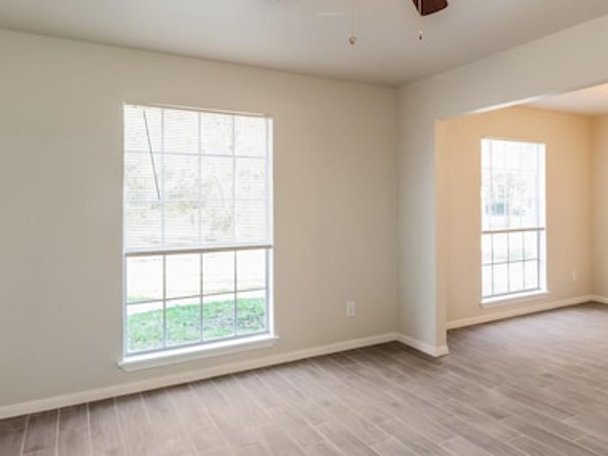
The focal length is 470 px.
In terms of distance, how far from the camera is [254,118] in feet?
13.9

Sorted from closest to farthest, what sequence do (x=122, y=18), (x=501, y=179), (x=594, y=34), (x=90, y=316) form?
(x=594, y=34) < (x=122, y=18) < (x=90, y=316) < (x=501, y=179)

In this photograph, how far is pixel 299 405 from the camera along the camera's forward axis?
3461 millimetres

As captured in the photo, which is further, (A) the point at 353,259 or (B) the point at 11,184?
(A) the point at 353,259

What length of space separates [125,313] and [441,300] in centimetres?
265

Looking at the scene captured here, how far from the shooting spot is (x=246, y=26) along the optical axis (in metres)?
3.13

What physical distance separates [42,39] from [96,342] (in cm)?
218

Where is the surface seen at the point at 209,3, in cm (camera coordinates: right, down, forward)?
(-53, -132, 280)

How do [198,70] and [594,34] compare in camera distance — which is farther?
[198,70]

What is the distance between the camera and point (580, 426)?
2.82 meters

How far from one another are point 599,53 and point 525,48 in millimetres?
618

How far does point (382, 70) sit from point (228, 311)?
8.18 ft

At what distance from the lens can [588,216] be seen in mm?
6107

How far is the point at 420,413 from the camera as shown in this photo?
318 centimetres

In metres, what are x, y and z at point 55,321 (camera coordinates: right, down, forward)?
(-1.69, 0.63, 3.68)

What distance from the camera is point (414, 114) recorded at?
4.49m

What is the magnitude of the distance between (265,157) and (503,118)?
301cm

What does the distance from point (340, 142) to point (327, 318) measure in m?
1.68

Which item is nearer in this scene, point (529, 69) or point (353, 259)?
point (529, 69)

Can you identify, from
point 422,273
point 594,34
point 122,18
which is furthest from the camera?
point 422,273

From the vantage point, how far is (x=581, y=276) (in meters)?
6.07

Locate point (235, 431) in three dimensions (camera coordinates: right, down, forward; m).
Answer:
(-0.40, 1.27, 3.17)

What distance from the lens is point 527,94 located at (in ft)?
10.5
